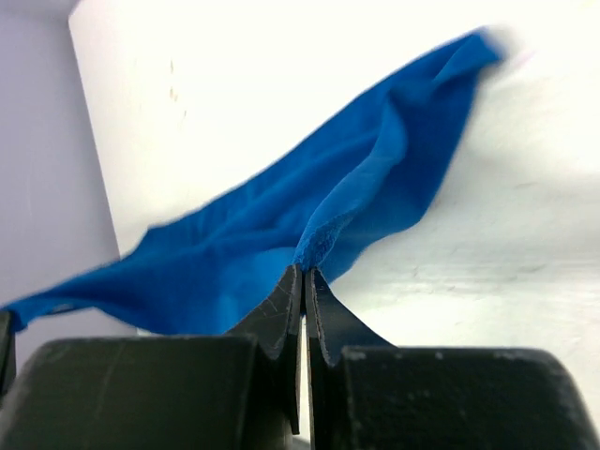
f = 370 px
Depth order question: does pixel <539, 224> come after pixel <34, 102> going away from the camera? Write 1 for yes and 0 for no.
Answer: 0
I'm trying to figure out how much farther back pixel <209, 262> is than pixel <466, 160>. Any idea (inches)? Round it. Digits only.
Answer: 7
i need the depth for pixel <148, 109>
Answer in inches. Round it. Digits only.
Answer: 21
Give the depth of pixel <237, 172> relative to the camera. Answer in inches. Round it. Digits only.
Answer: 17
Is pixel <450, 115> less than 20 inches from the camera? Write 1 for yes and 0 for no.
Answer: 1
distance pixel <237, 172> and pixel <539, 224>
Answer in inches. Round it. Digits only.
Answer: 12
